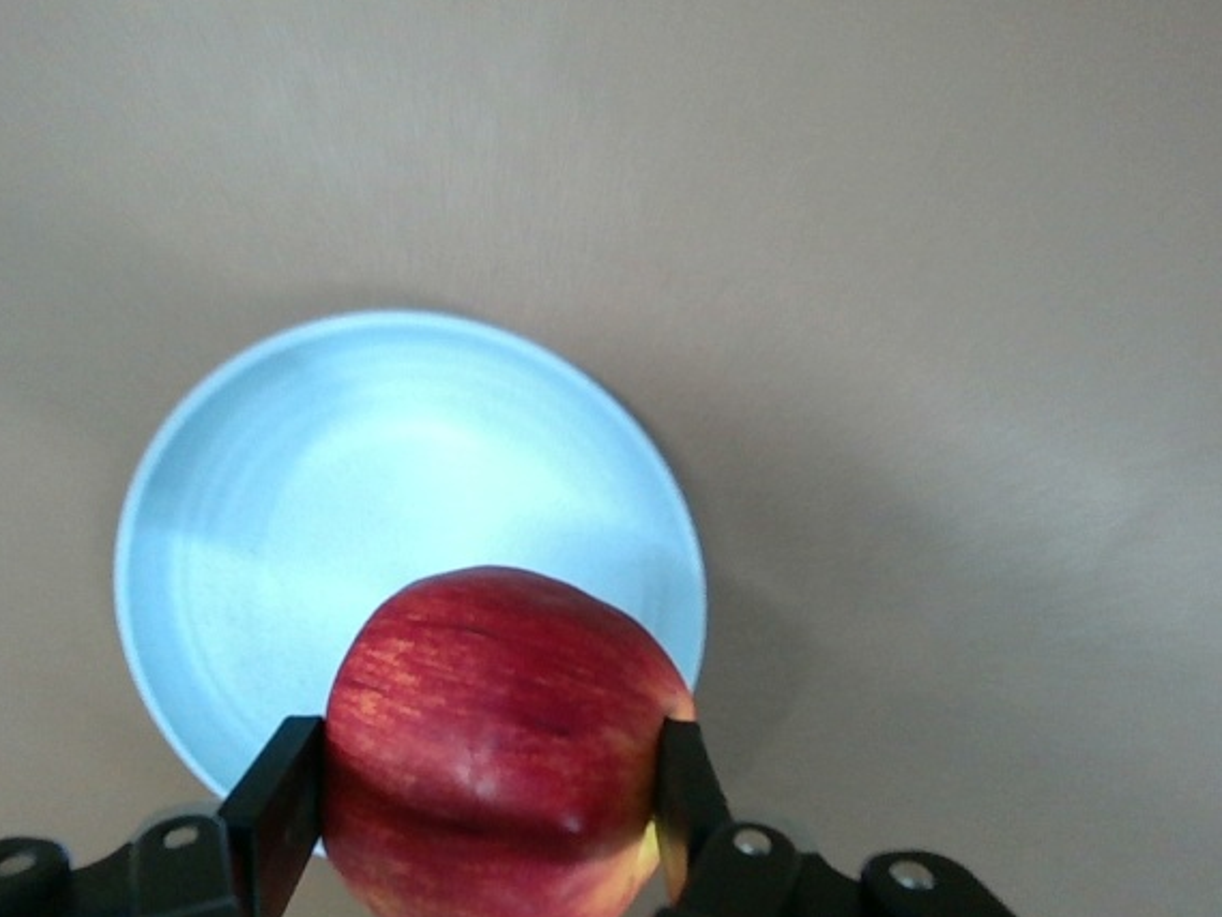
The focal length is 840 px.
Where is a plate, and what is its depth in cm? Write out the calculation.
Position in the image: (370, 454)
Edge pixels: (115, 594), (664, 463)
Size in pixels = √((664 − 115)² + (594 − 463)²) = 564 px
Physical size ≈ 19.1 cm
Distance from the camera = focal length × physical size / size in pixels = 840 × 19.1 / 564 = 28.4 cm
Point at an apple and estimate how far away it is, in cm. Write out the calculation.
Position in the image: (499, 707)
Edge pixels: (327, 720), (651, 805)
Size in pixels = √((651 − 327)² + (805 − 720)²) = 335 px
Physical size ≈ 5.7 cm
Distance from the camera = focal length × physical size / size in pixels = 840 × 5.7 / 335 = 14.3 cm
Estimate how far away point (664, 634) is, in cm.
28.7
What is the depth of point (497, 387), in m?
0.276
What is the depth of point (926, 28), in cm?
26.0
